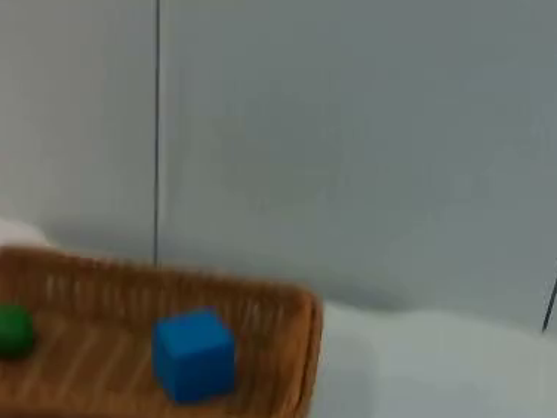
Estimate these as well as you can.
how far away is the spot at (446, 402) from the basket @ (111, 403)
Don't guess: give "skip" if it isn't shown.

My estimate is 11 in.

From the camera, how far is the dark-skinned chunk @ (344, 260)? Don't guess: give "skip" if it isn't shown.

skip

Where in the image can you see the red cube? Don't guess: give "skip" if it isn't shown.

skip

